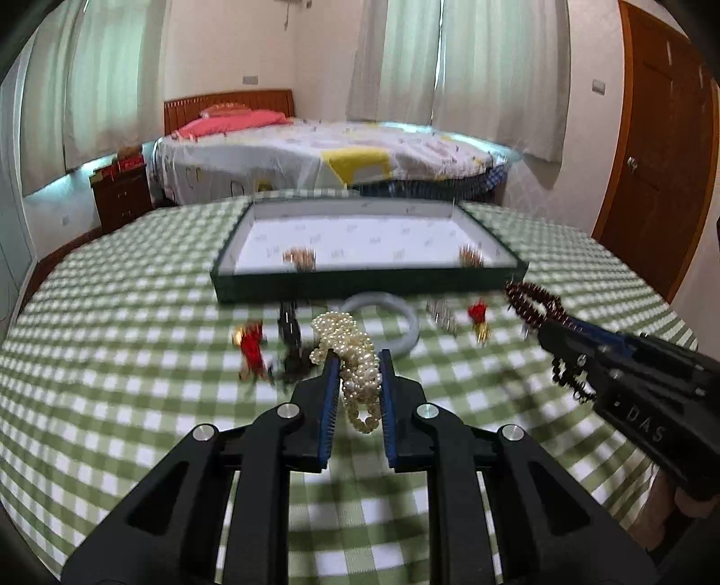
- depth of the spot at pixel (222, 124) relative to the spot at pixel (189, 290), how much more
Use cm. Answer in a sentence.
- The front-to-back separation from the spot at pixel (189, 290) back to the spot at pixel (222, 124) is 132.8 cm.
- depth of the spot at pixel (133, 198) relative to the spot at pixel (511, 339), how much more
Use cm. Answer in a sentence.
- The front-to-back separation from the spot at pixel (511, 339) back to the spot at pixel (133, 198) is 118.4 cm.
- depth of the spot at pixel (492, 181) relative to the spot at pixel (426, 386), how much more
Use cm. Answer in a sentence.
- The front-to-back separation from the spot at pixel (426, 386) back to the spot at pixel (492, 181) is 116.0 cm.
